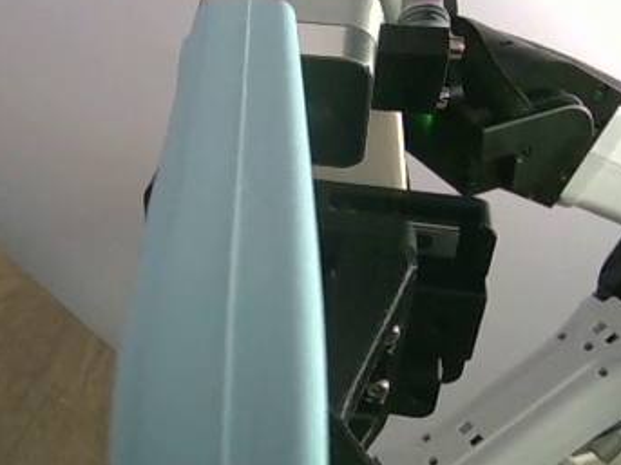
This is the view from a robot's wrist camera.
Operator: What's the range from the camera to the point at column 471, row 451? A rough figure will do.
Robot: Approximately 0.46 metres.
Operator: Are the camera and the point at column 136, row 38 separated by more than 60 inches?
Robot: Nope.
